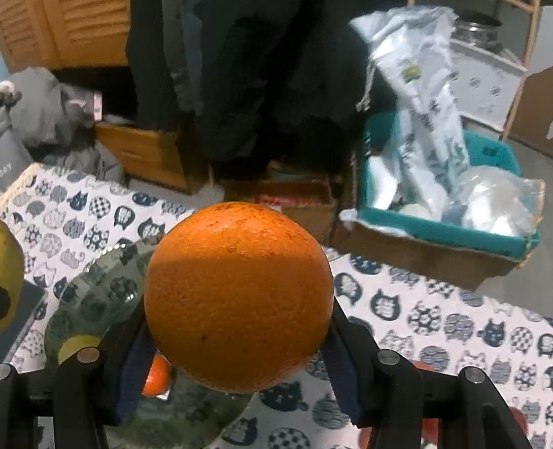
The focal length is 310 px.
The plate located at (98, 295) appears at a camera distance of 33.5 cm.
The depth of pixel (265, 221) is 9.2 cm.
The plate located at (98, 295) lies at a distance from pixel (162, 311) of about 31.8 cm.
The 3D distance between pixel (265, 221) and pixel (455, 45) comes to 64.1 cm.
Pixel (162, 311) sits 8.4 cm from the camera.
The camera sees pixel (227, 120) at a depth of 51.1 cm.
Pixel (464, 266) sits 49.0 cm from the camera.
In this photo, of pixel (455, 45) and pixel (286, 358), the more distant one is pixel (455, 45).
